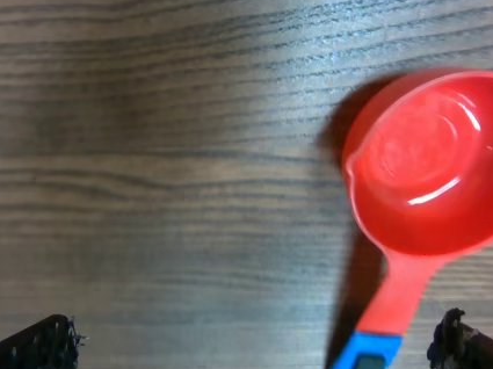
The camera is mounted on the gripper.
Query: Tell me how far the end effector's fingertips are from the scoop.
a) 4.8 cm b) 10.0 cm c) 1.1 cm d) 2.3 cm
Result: b
